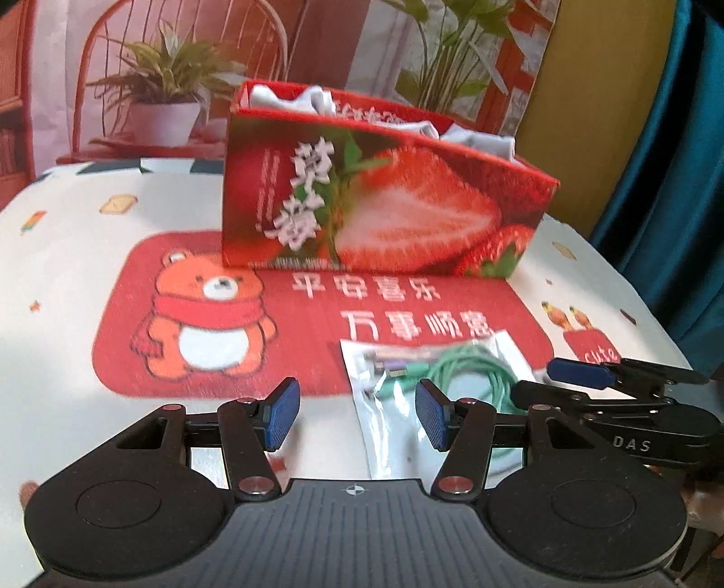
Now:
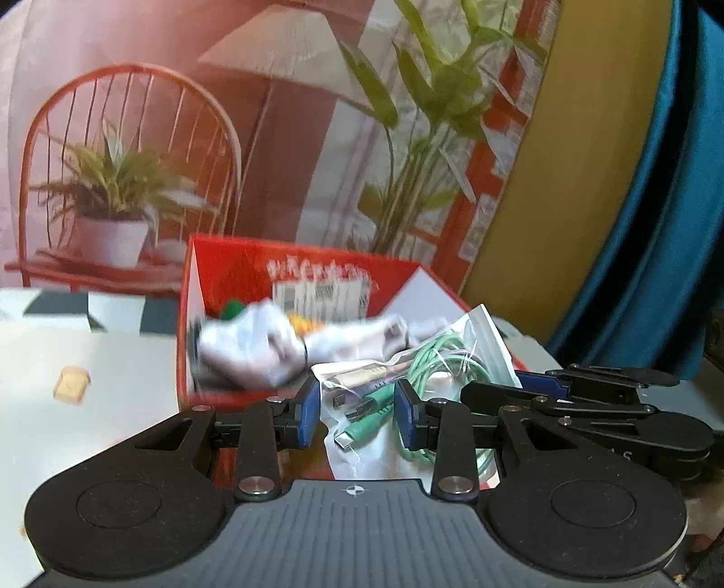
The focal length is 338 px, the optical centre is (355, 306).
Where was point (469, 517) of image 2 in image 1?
on the gripper
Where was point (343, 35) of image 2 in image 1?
out of view
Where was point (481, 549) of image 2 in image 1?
on the gripper
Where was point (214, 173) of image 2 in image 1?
[262, 57]
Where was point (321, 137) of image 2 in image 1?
[359, 27]
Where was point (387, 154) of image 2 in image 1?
[420, 44]
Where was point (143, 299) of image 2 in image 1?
[193, 159]
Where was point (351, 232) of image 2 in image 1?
hidden
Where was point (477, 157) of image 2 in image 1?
[506, 52]
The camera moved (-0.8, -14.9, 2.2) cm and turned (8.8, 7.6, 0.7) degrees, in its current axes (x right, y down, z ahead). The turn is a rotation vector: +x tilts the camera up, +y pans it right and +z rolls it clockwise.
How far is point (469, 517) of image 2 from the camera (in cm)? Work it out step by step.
Same point in image 1: it moves with the camera, so can't triangulate
Depth by eye ≈ 5.0 cm
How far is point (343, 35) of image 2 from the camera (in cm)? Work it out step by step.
Same point in image 1: out of view, so can't triangulate
Depth by eye ≈ 38.7 cm
